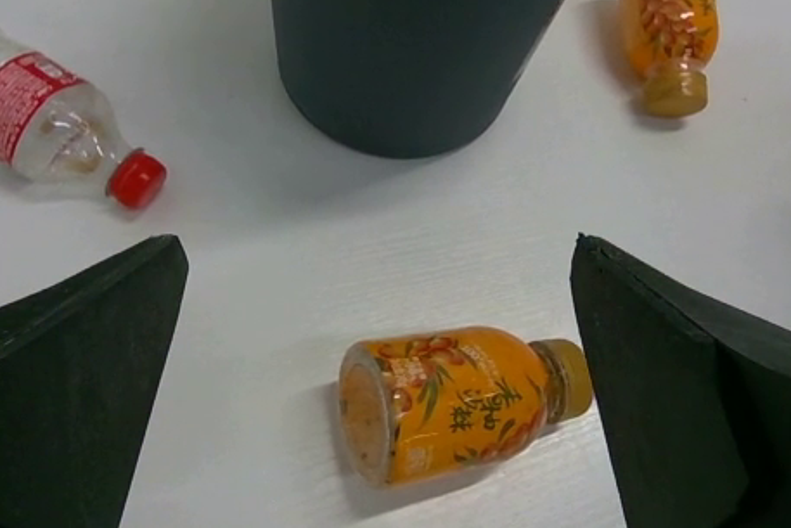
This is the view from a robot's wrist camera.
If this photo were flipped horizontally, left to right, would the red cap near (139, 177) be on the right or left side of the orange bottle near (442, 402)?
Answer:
right
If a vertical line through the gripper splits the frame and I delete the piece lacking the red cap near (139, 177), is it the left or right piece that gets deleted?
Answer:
right
